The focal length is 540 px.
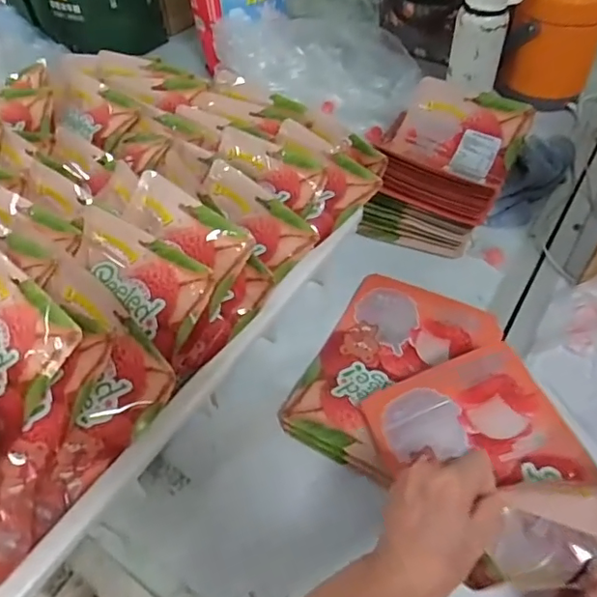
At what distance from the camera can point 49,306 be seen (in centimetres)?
42.4

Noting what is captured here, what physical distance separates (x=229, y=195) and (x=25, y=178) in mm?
237

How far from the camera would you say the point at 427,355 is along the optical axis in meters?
0.61

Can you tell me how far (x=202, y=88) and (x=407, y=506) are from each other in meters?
0.60

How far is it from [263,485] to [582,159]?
0.72m

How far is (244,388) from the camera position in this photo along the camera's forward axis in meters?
0.57

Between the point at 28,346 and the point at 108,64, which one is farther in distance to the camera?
the point at 108,64

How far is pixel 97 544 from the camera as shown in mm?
498

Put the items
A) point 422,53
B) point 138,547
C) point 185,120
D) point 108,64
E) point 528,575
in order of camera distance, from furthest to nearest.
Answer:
point 422,53
point 108,64
point 185,120
point 138,547
point 528,575

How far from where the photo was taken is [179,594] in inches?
18.61

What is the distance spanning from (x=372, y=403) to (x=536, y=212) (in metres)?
0.42

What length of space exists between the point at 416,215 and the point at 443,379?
239 millimetres

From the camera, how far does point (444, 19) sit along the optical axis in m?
1.00

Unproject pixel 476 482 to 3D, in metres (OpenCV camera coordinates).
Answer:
(0.123, 0.126, 0.388)

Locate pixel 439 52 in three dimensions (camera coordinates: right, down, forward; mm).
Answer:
(284, -496, 1055)

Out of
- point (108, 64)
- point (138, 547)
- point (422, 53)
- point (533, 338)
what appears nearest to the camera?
point (138, 547)

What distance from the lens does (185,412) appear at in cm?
51.3

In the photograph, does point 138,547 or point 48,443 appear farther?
point 138,547

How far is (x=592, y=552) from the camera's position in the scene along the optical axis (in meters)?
0.41

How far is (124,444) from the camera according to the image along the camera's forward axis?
0.48 m

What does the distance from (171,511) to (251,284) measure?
0.714 feet

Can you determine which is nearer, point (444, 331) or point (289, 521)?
point (289, 521)

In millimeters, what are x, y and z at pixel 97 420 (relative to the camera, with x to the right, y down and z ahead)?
(-168, 101, 465)
